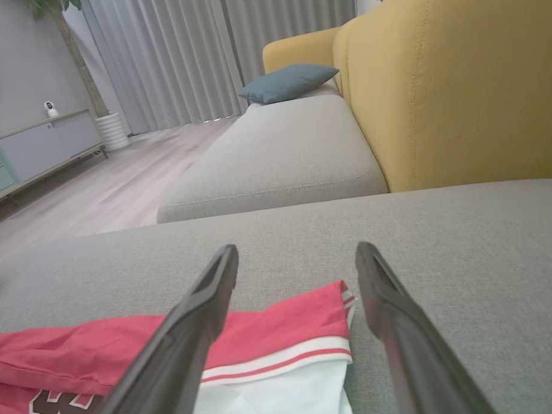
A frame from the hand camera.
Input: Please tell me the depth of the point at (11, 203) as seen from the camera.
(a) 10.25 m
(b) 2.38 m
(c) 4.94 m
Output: b
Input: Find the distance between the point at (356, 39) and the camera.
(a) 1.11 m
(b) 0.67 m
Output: a
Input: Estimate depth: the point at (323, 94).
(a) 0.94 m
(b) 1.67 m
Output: b
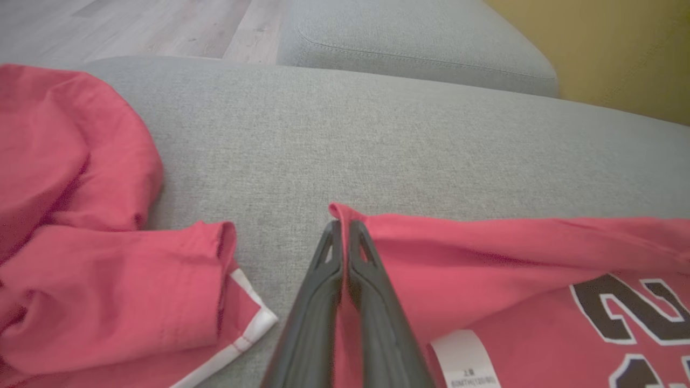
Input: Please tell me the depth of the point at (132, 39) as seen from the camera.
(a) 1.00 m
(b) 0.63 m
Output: a
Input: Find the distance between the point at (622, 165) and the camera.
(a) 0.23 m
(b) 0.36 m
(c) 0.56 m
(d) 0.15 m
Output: a
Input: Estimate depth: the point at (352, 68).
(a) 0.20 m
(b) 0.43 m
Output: b
